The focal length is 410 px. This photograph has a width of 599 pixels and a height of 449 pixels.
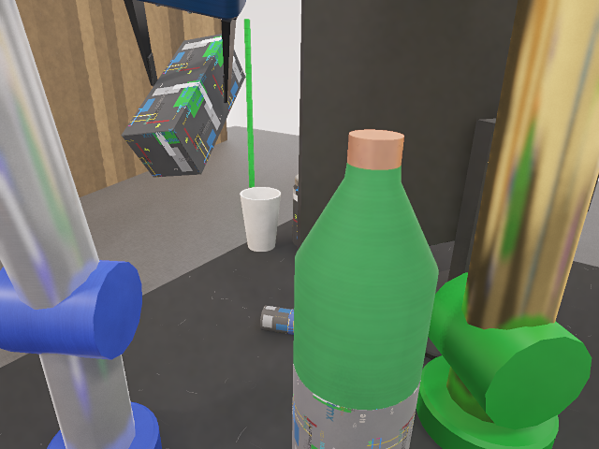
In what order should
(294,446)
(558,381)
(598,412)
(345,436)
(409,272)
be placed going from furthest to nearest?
(598,412)
(558,381)
(294,446)
(345,436)
(409,272)

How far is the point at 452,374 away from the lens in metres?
0.411

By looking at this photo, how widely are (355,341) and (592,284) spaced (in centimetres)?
65.1

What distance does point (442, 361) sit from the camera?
1.515ft

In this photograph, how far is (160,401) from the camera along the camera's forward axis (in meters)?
0.447

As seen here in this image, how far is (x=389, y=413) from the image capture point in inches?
9.95

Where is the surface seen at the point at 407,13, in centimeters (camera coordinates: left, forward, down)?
(-10.6, 40.6, -20.7)

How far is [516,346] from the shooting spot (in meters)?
0.331

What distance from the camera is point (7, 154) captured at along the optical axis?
220 mm

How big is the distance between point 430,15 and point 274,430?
447 millimetres

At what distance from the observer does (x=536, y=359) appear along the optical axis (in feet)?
1.096

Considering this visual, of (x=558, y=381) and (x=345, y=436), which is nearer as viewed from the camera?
(x=345, y=436)

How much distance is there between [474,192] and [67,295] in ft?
1.471

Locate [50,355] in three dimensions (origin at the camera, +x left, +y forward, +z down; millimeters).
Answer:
(178, 295, 94)

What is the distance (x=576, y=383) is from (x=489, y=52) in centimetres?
35.0

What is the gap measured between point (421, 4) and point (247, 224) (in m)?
0.470

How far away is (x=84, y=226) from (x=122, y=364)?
130mm

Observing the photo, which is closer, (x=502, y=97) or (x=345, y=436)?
(x=345, y=436)

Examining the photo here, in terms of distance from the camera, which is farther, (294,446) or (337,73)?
(337,73)

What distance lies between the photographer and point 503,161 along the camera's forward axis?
313 millimetres

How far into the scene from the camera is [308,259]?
0.240 meters

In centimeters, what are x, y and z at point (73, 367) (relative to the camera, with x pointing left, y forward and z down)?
(16.3, 29.9, 10.3)

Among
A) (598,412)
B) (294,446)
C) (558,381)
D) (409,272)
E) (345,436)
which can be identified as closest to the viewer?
(409,272)
